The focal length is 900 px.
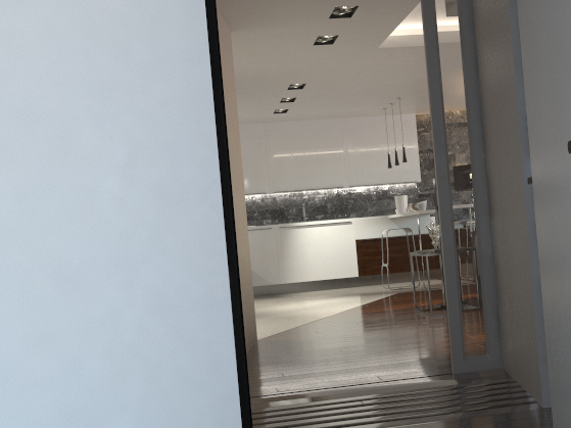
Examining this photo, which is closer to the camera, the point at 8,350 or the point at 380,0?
the point at 8,350

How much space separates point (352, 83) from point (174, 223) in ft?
26.3

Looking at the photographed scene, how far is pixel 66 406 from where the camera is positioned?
8.03 feet

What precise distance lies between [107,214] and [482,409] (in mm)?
2076

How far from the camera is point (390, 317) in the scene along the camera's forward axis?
8.19m

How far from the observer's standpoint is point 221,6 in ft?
21.5

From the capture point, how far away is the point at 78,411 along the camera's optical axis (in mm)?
2450

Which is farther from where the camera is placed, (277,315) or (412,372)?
(277,315)

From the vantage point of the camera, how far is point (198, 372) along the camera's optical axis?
97.8 inches

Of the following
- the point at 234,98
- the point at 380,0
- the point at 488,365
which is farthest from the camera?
the point at 234,98

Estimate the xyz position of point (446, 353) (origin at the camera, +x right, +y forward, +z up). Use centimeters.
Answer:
(101, 555, -88)

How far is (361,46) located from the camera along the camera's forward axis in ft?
27.1

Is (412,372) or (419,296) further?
(419,296)

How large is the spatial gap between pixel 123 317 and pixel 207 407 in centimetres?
34

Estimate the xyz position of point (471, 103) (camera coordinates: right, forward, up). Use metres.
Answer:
(1.02, 4.85, 0.60)

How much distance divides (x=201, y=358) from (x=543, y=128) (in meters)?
1.13

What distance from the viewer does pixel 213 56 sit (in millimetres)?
2545

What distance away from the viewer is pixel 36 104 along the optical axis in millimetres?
2468

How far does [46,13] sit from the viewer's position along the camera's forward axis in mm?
2479

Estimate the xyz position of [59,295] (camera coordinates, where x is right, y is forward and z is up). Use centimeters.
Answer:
(-60, 246, -22)

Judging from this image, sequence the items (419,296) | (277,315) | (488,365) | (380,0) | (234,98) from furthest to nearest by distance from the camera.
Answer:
(419,296) → (277,315) → (234,98) → (380,0) → (488,365)

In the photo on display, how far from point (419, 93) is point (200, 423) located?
9403mm

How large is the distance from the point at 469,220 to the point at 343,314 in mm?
4217
